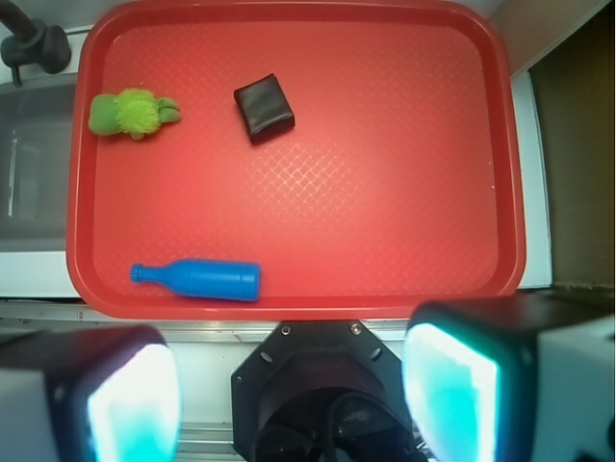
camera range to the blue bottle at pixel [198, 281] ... 257 mm
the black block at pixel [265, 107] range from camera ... 264 mm
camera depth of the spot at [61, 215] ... 340 mm
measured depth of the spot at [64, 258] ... 289 mm
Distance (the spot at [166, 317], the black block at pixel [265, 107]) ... 197 mm
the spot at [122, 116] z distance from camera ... 259 mm
